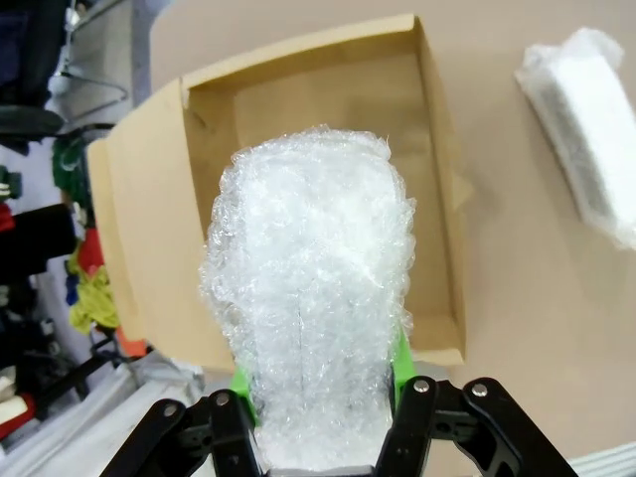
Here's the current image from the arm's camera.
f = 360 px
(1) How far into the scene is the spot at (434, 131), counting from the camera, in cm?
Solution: ~27.3 cm
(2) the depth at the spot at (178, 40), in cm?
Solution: ~33.1 cm
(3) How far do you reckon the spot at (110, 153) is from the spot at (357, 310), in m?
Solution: ~0.357 m
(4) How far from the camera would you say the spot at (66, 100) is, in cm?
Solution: ~145.0 cm
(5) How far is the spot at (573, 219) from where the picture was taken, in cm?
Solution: ~27.4 cm
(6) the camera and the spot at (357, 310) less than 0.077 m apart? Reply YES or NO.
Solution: NO
